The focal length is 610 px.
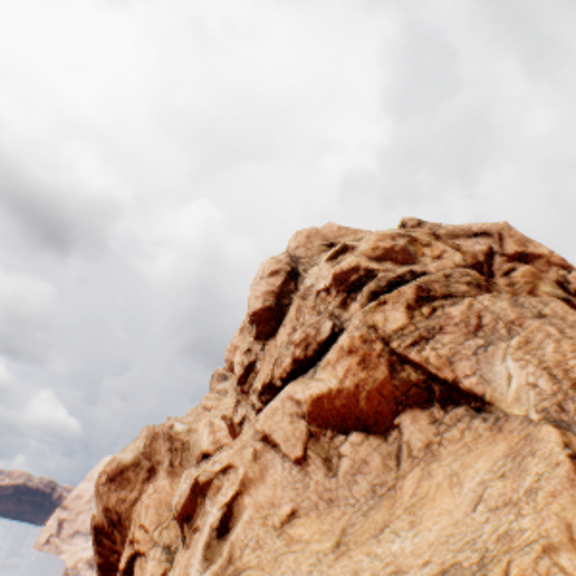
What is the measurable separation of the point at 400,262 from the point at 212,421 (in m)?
15.0

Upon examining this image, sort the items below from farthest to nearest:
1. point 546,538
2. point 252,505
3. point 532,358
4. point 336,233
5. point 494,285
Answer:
point 336,233 → point 494,285 → point 532,358 → point 252,505 → point 546,538

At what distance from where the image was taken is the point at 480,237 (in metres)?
34.5

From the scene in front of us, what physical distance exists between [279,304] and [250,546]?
429 inches

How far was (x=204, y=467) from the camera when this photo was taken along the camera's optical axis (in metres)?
23.6

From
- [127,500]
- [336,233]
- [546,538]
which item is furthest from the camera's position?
[127,500]

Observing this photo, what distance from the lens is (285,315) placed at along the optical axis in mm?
29045

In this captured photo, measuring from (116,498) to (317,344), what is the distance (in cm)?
2104

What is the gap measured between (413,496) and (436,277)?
1011 centimetres

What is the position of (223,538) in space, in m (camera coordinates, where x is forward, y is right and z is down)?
(21.70, -2.31, 8.06)

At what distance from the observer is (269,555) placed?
20.6 m

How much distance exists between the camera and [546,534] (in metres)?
18.5

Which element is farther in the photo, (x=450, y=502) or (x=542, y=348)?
(x=542, y=348)

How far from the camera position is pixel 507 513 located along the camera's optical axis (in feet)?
64.2

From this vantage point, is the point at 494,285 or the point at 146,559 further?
the point at 494,285

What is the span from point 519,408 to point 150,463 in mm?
23873

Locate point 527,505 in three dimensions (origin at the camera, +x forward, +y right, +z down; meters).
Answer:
(19.57, 6.48, 5.89)

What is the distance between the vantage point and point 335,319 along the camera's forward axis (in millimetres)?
26803

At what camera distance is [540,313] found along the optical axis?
2688 centimetres

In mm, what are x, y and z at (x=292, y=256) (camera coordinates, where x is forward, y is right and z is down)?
(30946, 63, -1689)

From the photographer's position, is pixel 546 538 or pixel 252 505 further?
pixel 252 505

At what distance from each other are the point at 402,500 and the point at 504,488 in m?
3.16

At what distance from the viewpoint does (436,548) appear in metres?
19.3
